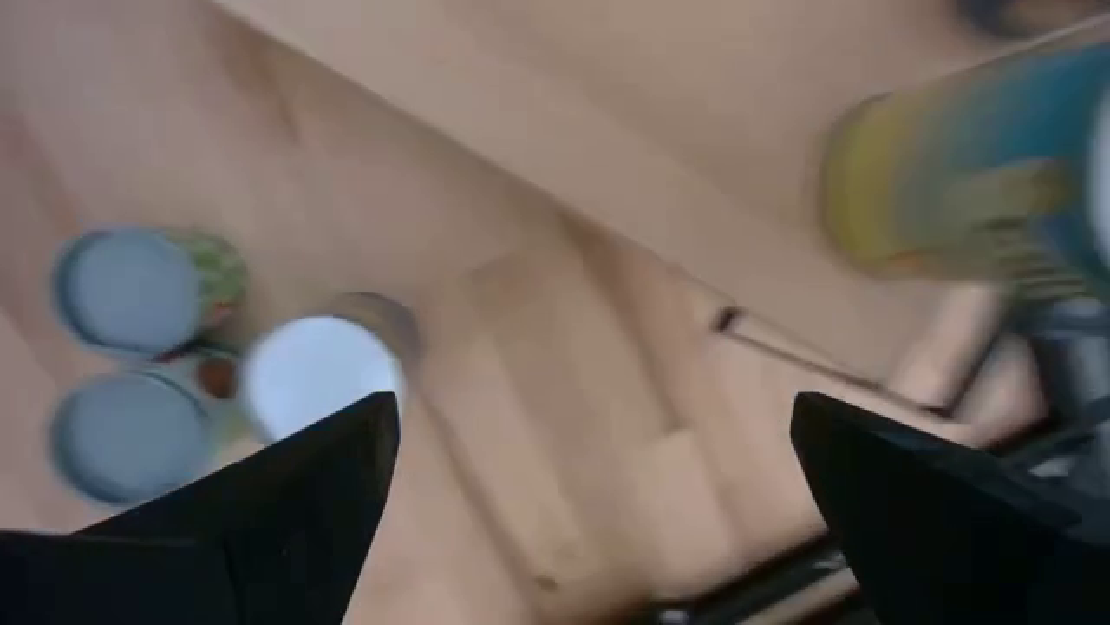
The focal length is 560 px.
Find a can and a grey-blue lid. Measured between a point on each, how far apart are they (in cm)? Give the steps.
Can: pixel (148, 280), depth ≈ 26.2 cm
Grey-blue lid: pixel (129, 433), depth ≈ 24.3 cm
Gap in the image plane ≈ 6.8 cm
Depth gap = 26.2 - 24.3 = 1.9 cm
Distance = √(gap in the image plane² + depth gap²) = √(6.8² + 1.9²) = 7.1 cm
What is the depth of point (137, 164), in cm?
30.1
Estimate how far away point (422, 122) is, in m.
0.183
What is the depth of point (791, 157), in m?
0.201
